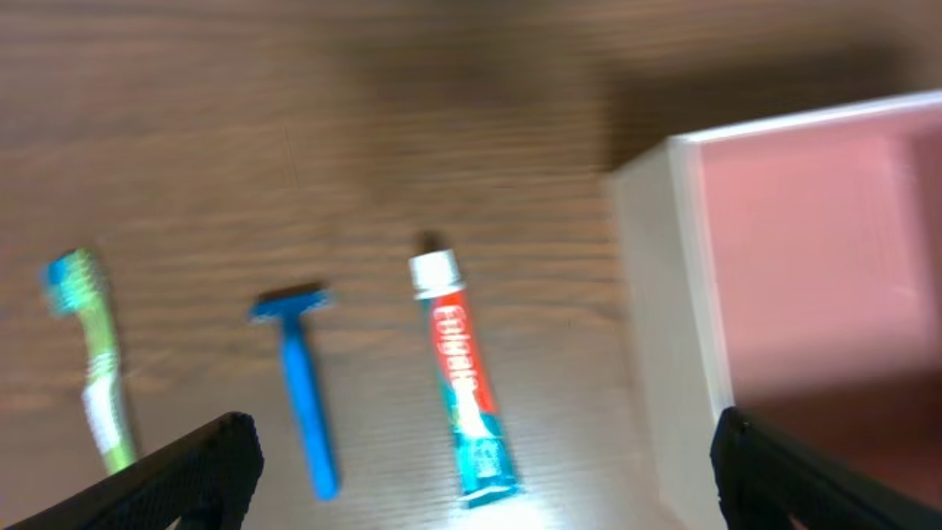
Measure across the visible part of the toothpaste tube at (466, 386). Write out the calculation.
Actual span ≈ 14.5 cm
Edges: (438, 252), (491, 501)
Apparent span = √((491 − 438)² + (501 − 252)²) = 255 px
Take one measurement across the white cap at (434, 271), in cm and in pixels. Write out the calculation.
Actual span ≈ 2.0 cm
Edges: (431, 252), (438, 288)
Apparent span = √((438 − 431)² + (288 − 252)²) = 37 px
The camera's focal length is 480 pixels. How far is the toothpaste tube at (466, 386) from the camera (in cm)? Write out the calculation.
Distance from the camera = focal length × actual span / apparent span = 480 × 14.5 / 255 = 27.3 cm
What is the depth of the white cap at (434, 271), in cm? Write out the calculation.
Distance from the camera = focal length × actual span / apparent span = 480 × 2.0 / 37 = 25.9 cm
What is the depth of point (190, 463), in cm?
7.4
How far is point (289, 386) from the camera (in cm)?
26.9
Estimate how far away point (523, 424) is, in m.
0.277
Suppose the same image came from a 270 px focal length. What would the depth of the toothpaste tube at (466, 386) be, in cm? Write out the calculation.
Distance from the camera = focal length × actual span / apparent span = 270 × 14.5 / 255 = 15.4 cm
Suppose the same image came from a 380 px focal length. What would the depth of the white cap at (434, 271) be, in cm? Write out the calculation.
Distance from the camera = focal length × actual span / apparent span = 380 × 2.0 / 37 = 20.5 cm
